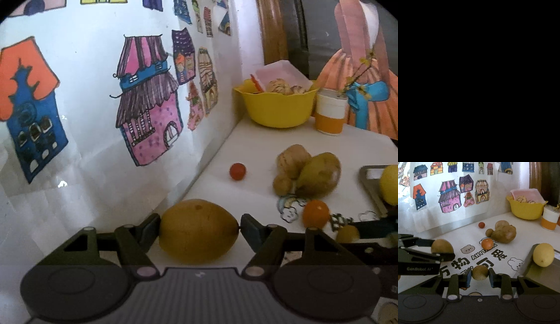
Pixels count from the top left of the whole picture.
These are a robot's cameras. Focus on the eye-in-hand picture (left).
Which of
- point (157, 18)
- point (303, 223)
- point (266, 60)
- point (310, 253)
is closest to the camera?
point (310, 253)

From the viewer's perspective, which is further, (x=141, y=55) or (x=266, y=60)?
(x=266, y=60)

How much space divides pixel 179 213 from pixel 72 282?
9.8cm

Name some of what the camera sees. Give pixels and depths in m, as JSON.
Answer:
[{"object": "large yellow-brown oval fruit", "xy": [197, 231], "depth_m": 0.128}]

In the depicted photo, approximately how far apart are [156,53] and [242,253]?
197 mm

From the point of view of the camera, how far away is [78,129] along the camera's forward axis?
0.311 feet

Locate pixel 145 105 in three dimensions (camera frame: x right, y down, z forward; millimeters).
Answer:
(-45, -55, 140)

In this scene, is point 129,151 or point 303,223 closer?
point 129,151

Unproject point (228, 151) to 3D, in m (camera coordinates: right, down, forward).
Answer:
(0.051, -0.039, 0.332)

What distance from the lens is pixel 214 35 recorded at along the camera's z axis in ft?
0.880

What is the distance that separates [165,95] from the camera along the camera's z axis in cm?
15.8

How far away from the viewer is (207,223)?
0.428ft

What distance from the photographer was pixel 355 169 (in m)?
0.235

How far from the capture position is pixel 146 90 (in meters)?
0.136

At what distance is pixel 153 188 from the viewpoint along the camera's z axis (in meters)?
0.165

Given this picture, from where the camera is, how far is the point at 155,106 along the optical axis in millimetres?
151

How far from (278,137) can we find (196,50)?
0.823 feet

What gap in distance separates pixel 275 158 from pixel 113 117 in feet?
0.856
